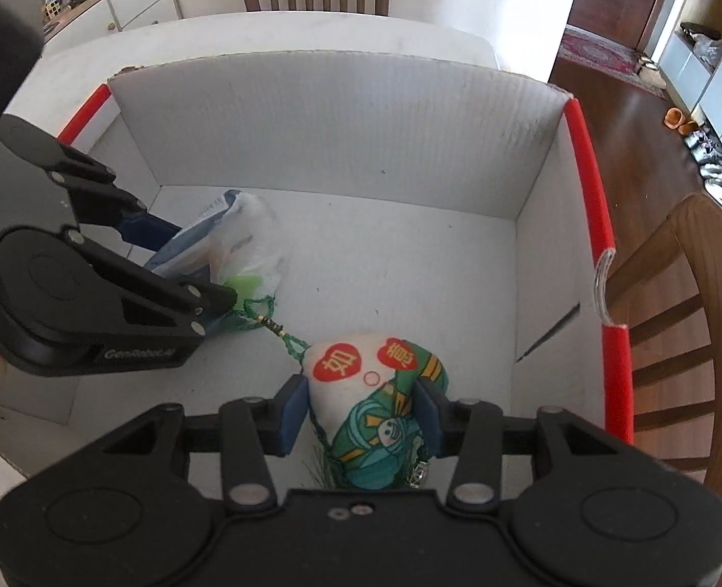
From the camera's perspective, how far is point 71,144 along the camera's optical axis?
16.5cm

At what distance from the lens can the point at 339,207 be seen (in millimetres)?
252

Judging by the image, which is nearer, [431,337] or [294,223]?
[431,337]

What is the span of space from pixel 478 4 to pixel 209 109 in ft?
3.55

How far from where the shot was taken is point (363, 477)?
0.391ft

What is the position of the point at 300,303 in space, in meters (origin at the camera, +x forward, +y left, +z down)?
(0.221, 0.035, 0.006)

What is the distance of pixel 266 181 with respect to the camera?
254 mm

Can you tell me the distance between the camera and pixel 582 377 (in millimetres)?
115

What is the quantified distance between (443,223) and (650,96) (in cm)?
249.7

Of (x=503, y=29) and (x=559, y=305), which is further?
(x=503, y=29)

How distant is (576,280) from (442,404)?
76 millimetres

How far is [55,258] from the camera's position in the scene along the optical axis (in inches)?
3.47

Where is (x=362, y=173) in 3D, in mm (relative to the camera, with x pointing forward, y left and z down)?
(235, -1, -76)

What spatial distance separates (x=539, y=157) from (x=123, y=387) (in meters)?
0.28

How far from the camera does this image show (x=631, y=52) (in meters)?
1.80

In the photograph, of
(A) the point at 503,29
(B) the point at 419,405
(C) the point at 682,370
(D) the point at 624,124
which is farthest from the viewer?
(D) the point at 624,124

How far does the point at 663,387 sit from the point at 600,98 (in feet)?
5.04

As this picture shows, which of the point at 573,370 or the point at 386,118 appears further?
the point at 386,118

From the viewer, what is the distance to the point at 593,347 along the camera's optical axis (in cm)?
11.0

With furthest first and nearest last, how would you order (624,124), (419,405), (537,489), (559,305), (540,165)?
(624,124)
(540,165)
(559,305)
(419,405)
(537,489)

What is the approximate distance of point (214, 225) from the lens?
172mm

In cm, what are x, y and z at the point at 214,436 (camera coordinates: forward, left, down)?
(8.4, 3.6, 3.5)

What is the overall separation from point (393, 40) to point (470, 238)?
0.28 metres
